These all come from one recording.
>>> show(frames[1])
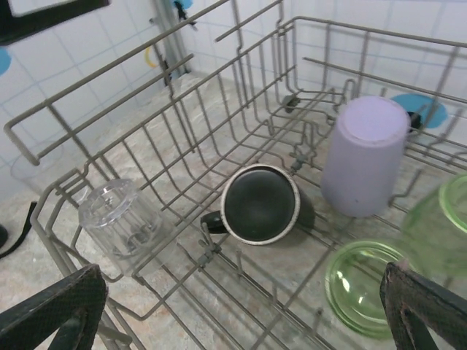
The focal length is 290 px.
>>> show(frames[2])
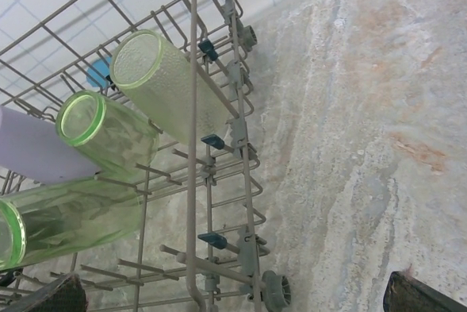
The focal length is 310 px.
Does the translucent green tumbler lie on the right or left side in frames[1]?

Right

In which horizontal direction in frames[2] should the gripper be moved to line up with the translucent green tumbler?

Left

